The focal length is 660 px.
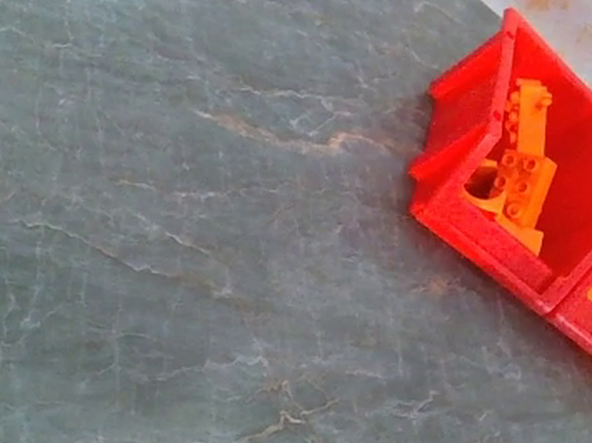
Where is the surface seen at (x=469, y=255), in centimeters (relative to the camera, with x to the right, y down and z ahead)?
(10.9, 2.2, 40.6)

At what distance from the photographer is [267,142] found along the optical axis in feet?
1.257

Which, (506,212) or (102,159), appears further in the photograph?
(506,212)

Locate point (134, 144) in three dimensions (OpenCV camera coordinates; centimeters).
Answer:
(-7.9, -3.8, 32.8)

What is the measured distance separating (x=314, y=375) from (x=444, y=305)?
12.1 centimetres

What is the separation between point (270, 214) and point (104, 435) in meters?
0.148

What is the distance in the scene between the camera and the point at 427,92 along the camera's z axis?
504 mm

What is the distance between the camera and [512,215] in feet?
1.409

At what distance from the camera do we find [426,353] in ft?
1.269

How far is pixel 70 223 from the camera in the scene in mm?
291

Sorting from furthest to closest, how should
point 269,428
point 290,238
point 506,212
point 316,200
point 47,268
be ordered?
point 506,212, point 316,200, point 290,238, point 269,428, point 47,268

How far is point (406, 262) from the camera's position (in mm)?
409

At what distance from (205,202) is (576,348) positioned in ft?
1.029

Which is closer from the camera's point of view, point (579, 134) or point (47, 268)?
point (47, 268)

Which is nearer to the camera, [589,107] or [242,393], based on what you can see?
[242,393]

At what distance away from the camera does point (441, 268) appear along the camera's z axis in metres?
0.427

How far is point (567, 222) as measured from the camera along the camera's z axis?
0.449m

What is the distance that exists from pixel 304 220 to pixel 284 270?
0.037m

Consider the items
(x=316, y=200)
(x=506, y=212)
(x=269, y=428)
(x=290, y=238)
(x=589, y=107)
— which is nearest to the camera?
(x=269, y=428)

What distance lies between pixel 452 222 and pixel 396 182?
0.056 m

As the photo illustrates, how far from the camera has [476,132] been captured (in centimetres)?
39.3

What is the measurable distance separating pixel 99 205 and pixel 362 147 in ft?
0.624

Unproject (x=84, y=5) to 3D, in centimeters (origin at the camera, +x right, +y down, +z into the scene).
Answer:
(-10.9, -11.1, 34.6)
